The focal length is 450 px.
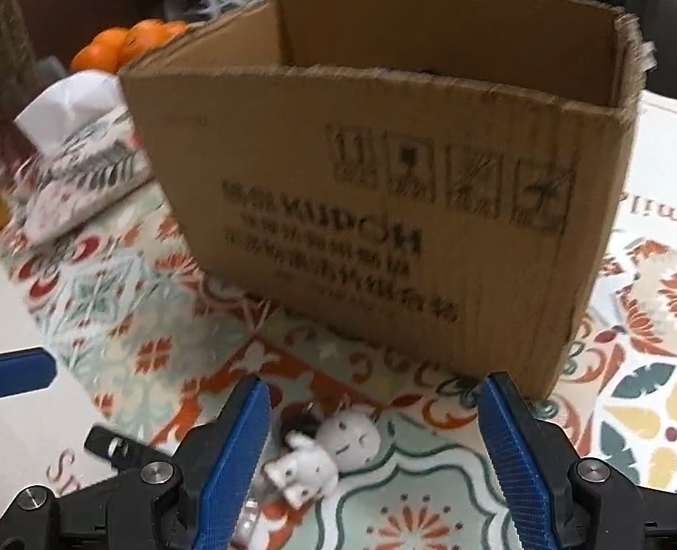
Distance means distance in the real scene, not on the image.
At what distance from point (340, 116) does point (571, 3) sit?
0.501 ft

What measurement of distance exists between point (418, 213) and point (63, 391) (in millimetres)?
247

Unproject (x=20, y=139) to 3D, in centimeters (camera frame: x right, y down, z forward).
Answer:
(-44.4, -18.2, 49.3)

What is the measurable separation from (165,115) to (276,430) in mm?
160

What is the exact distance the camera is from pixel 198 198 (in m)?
0.232

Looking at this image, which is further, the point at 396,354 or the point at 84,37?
the point at 84,37

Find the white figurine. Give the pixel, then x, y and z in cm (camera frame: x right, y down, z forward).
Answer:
(326, 455), at (-0.6, 7.5, 17.8)

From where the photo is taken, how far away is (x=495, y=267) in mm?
149

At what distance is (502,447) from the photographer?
0.291ft

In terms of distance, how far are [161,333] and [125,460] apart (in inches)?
4.69

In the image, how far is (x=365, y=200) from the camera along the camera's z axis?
163mm

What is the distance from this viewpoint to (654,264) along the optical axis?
240mm

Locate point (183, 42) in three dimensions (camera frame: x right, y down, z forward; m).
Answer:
(-0.091, -0.131, 0.224)

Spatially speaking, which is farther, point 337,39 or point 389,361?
point 337,39

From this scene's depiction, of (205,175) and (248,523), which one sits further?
(205,175)

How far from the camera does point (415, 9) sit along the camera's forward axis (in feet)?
0.766

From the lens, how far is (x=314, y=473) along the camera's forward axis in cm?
17.4

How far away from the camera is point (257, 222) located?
0.215 m
